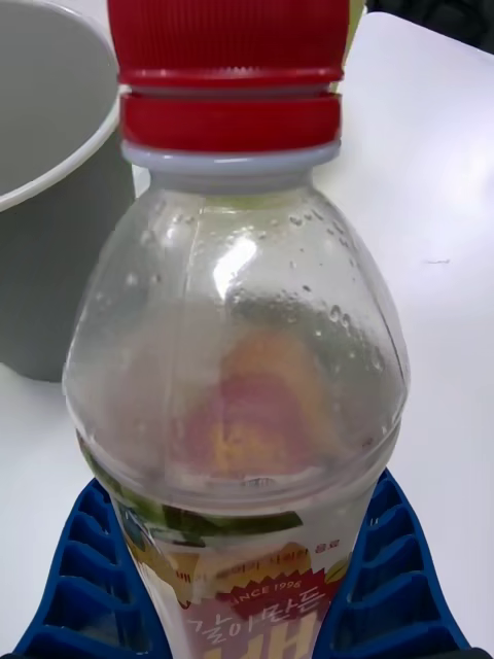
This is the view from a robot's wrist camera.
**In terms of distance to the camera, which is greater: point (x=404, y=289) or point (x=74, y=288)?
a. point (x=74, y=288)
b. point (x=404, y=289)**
b. point (x=404, y=289)

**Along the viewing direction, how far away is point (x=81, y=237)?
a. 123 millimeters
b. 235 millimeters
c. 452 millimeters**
b. 235 millimeters

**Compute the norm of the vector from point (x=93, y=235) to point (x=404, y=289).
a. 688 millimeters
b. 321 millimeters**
b. 321 millimeters

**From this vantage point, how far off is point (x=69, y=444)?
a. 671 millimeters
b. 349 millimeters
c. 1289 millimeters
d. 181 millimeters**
b. 349 millimeters

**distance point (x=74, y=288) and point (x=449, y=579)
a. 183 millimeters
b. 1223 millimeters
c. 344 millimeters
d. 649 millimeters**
c. 344 millimeters

